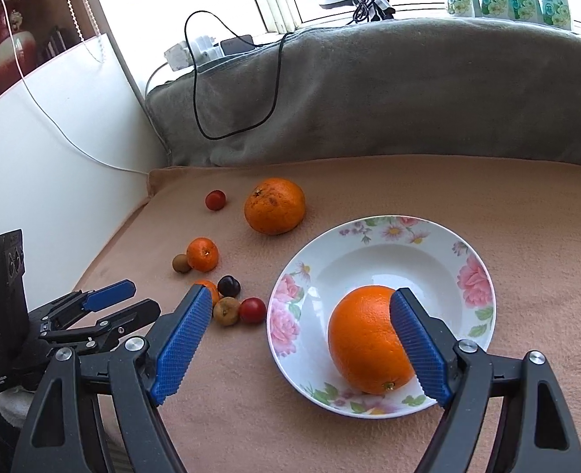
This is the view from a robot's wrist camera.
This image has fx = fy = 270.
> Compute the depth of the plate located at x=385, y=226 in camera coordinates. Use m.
0.246 m
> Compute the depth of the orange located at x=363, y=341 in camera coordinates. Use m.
0.141 m
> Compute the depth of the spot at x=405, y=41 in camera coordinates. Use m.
0.215 m
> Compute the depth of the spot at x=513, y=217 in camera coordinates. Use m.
0.215 m
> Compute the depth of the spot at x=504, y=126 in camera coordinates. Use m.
0.230 m
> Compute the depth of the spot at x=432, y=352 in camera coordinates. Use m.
0.072 m
